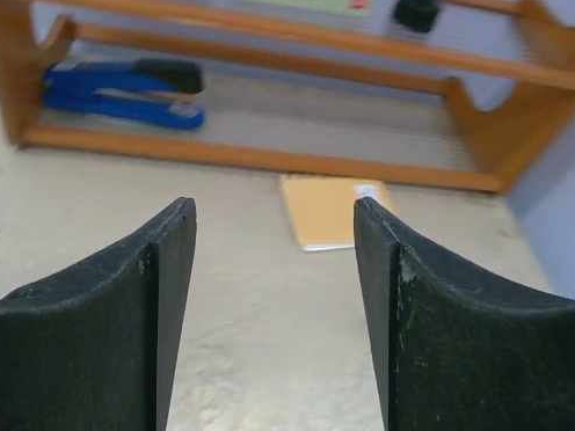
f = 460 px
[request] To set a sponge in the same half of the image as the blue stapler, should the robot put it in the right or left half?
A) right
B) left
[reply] B
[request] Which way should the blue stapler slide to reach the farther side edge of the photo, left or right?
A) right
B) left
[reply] A
